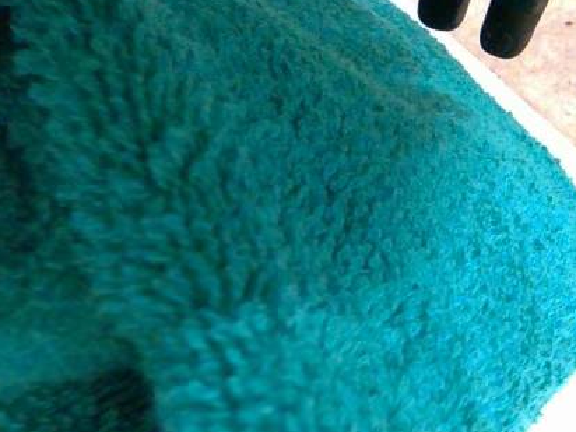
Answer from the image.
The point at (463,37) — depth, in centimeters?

74.0 centimeters from the camera.

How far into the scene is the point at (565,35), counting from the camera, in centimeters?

Roughly 65.3 centimeters.

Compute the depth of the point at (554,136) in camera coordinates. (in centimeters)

It's roughly 63.5 centimeters from the lens.

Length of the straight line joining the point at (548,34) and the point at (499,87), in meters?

It's about 0.087 meters.

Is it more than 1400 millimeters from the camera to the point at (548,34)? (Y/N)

N.

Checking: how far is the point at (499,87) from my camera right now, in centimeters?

I'd say 67.3 centimeters.

